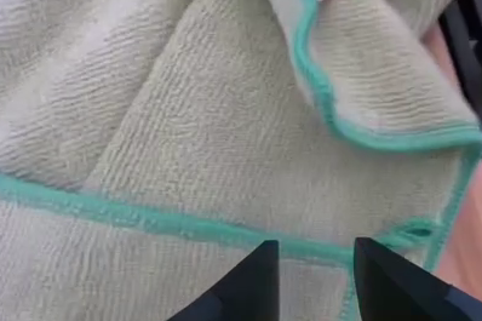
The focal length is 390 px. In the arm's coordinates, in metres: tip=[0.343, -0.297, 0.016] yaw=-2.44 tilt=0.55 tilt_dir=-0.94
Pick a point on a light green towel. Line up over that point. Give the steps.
Light green towel: pixel (155, 115)
Going straight down, the gripper lands at: (308, 258)
Gap right in the image ≈ -0.048 m
Gap up in the image ≈ 0.043 m
Image right, in the arm's axes = (cos(yaw), sin(yaw)) = (cos(-2.44), sin(-2.44)) = (-0.764, -0.645)
Image up, in the arm's axes = (-sin(yaw), cos(yaw)) = (0.645, -0.764)
Move = gap right * image right + gap up * image up = -0.048 * (-0.764, -0.645) + 0.043 * (0.645, -0.764) = (0.064, -0.002) m
Target = tip + move = (0.343, -0.297) + (0.064, -0.002) = (0.407, -0.299) m
Length of the move = sqrt(0.064^2 + (-0.002)^2) = 0.064 m
Already lined up (within 0.02 m)? 0.064 >= 0.02, so no
